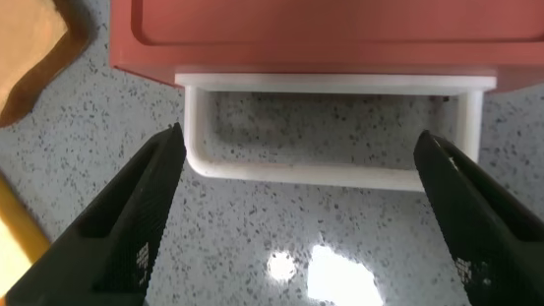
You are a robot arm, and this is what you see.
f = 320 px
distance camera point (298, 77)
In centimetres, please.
Approx. 15 cm
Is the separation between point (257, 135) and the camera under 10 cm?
Nope
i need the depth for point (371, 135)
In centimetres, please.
Approx. 20 cm
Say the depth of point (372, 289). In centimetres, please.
Approx. 20 cm
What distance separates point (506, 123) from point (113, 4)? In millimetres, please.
Approx. 219 mm
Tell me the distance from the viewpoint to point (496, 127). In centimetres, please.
Approx. 19 cm
